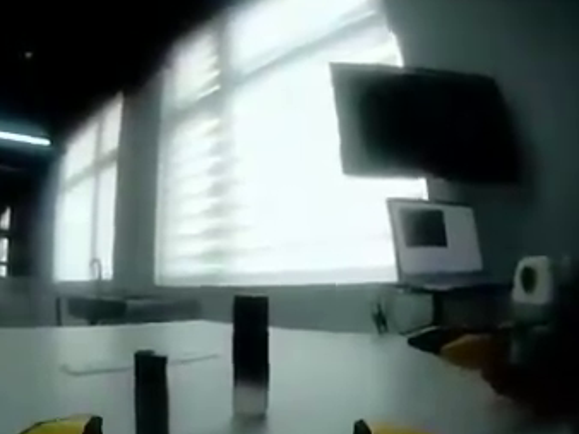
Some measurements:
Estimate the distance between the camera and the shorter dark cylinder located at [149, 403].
22.7 centimetres.

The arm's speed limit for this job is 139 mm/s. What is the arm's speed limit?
The arm's speed limit is 139 mm/s.

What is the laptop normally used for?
It is used for computing tasks such as writing, browsing or running programs.

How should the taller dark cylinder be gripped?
Grip it gently around the middle and keep it upright so it doesn't tip over.

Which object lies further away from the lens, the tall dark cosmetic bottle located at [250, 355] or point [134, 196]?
Point [134, 196].

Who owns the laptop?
Can't tell from the photo.

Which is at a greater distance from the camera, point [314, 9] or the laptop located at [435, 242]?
Point [314, 9].

